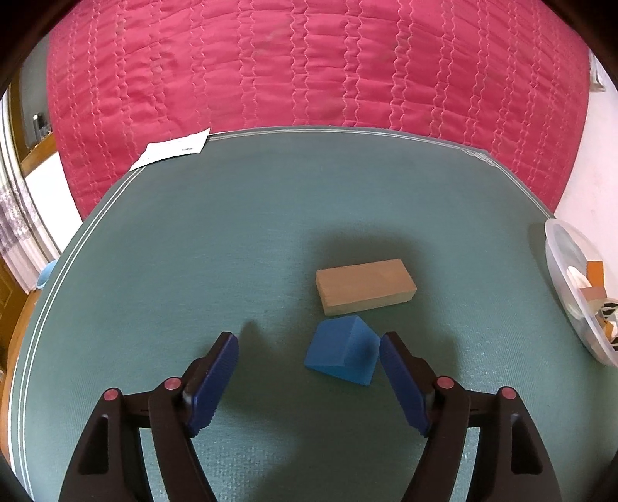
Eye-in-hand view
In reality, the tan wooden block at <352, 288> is 1.1 in wide.
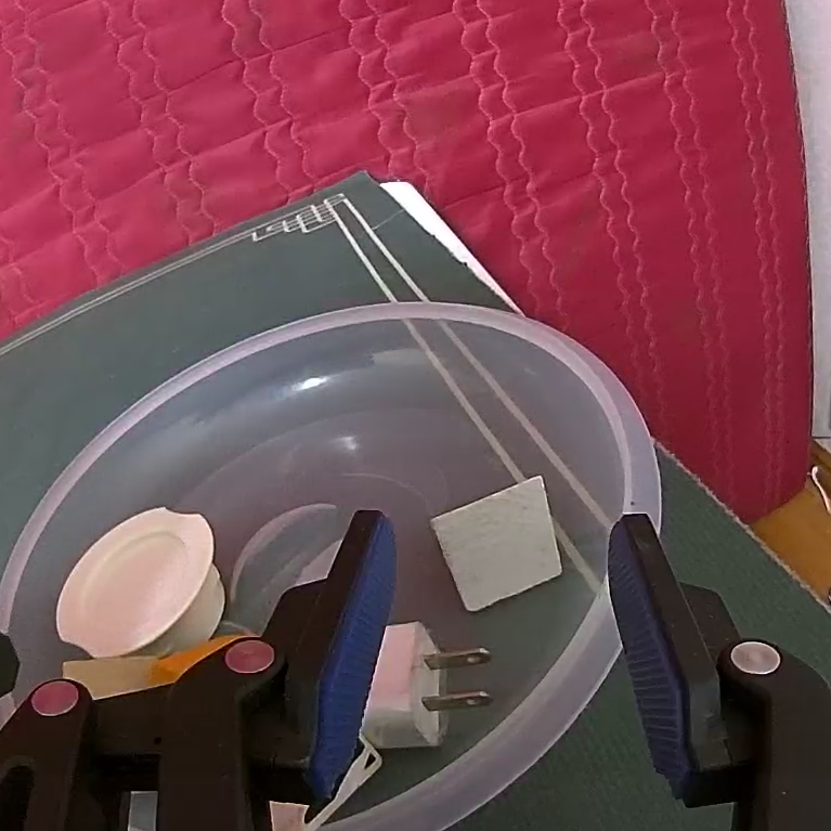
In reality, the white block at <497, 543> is 1.2 in wide.
